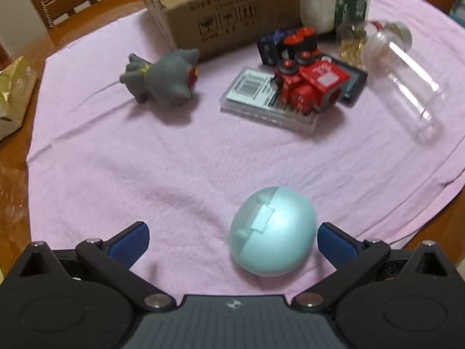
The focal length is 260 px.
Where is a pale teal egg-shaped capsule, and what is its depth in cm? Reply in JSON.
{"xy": [273, 231], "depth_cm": 14.7}
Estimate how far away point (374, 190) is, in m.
0.17
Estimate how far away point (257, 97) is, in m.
0.22
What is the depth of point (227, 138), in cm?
21.3
